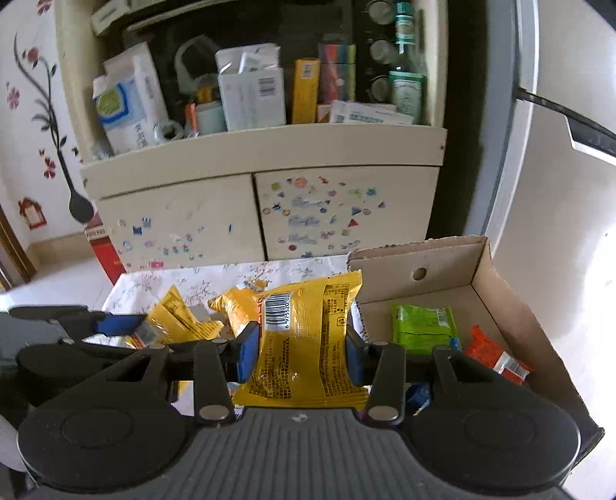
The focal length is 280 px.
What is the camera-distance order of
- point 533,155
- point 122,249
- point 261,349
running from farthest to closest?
point 122,249 > point 533,155 > point 261,349

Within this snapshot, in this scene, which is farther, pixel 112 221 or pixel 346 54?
pixel 112 221

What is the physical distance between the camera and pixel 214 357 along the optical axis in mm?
81

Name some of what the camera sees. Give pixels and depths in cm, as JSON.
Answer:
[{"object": "green packet", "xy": [421, 327], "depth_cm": 29.6}, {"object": "cream cabinet", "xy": [269, 215], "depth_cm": 40.8}, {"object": "open cardboard box", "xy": [500, 299], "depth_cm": 29.3}]

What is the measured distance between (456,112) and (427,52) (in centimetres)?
14.0

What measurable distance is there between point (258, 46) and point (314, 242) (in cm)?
29.3

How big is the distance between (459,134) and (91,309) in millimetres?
1114

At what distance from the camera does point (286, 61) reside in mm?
337

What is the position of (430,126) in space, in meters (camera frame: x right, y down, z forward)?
(0.183, -0.190, 0.338)

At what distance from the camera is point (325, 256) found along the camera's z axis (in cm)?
45.6

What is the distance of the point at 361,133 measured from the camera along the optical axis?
0.339 meters

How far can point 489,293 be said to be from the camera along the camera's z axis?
1.032 feet

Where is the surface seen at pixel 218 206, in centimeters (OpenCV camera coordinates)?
(-11.6, -8.0, 39.3)

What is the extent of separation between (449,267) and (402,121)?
8.14 inches

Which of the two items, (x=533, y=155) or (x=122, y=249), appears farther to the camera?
(x=122, y=249)

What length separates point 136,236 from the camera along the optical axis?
413 mm

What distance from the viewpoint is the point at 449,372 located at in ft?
0.228

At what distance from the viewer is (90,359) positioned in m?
0.110
